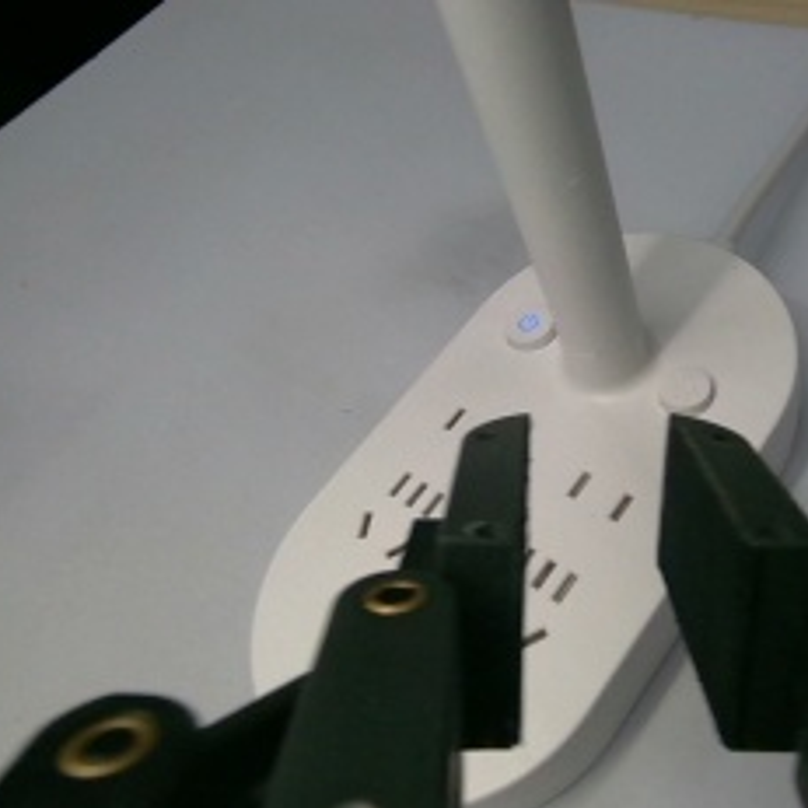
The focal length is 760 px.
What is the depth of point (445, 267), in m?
0.30
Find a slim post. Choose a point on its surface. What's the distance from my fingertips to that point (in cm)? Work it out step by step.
Where the fingertips would meet: at (580, 463), depth ~ 11.2 cm
Slim post: at (550, 173), depth ~ 14.9 cm
Forward = object depth - fingertip depth = 14.9 - 11.2 = 3.7 cm
Right of the fingertips ~ -0.3 cm
Down from the fingertips ~ -5.5 cm
Distance = sqrt(forward**2 + right**2 + down**2) = sqrt(3.7**2 + (-0.3)**2 + (-5.5)**2) = 6.6 cm
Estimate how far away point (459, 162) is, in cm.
33.1
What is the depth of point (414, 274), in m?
0.30
